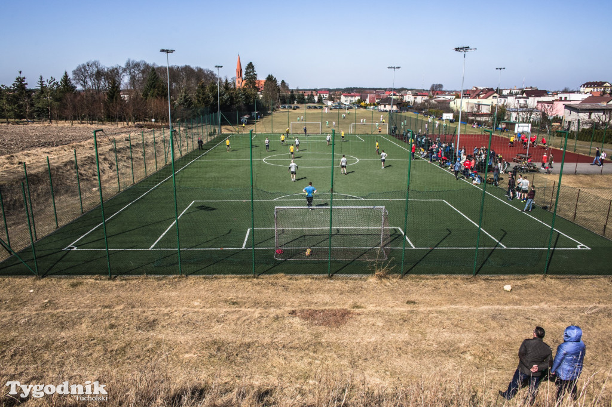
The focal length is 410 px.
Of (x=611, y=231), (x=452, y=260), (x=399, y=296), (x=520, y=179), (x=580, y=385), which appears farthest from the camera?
(x=520, y=179)

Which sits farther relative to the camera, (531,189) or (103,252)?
(531,189)

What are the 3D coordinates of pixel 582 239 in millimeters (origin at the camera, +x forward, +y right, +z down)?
(16781, 11274, 1475)

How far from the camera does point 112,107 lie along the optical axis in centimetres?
6247

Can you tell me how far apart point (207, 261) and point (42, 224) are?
8625 millimetres

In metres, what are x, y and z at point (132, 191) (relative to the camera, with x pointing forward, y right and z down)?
(24.58, -10.37, -0.70)

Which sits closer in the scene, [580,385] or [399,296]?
[580,385]

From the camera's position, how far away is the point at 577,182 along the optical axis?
28484 mm

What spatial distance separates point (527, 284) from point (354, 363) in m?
7.16

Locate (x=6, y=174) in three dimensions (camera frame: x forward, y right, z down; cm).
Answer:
(2331, -1695, -164)

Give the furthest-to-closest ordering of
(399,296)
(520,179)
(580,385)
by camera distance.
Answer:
(520,179), (399,296), (580,385)

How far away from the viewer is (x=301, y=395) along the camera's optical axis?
7.43 metres

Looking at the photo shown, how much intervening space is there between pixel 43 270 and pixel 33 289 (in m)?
1.47

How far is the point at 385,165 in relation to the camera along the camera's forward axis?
116 ft

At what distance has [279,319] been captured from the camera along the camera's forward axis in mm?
10281

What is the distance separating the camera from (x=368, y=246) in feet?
51.4

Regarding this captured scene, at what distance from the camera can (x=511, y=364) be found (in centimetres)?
860

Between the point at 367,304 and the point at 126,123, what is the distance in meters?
61.2

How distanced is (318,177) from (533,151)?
2284 cm

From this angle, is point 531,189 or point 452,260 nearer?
point 452,260

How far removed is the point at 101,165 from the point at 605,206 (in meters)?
31.8

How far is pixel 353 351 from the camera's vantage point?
902 centimetres

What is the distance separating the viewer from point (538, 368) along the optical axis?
6.61 meters
